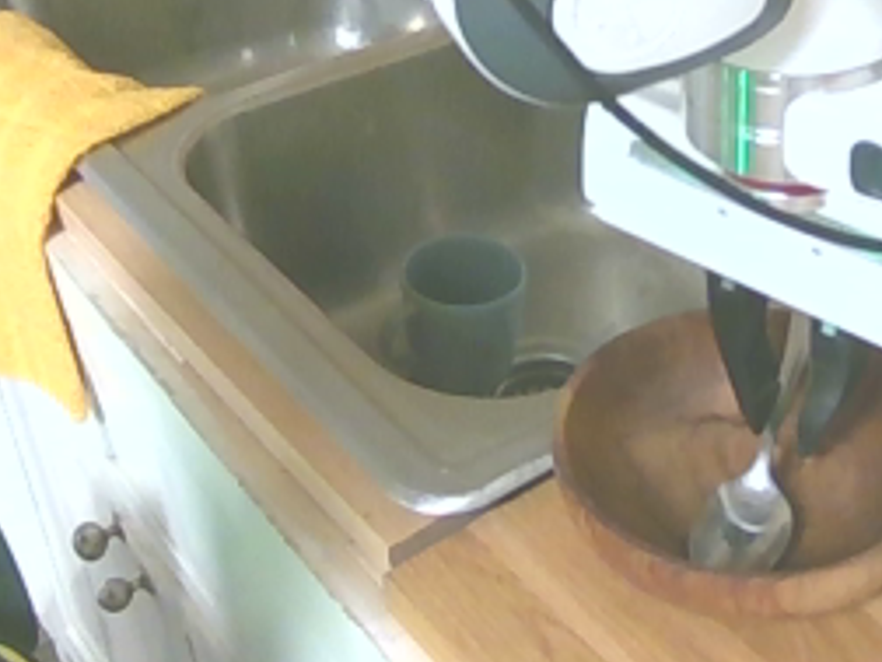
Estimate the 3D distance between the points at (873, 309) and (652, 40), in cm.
16.5
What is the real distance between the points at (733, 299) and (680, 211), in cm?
4.7
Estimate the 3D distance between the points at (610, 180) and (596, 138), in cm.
2.0
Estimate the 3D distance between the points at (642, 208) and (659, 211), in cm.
1.0
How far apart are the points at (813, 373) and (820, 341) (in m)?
0.019
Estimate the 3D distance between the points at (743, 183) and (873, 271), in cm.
5.8
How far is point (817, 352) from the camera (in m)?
0.571
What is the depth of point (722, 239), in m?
0.564
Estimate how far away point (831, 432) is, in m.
0.602
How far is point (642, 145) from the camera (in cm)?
57.2
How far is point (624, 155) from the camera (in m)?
0.580
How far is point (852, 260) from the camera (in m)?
0.520
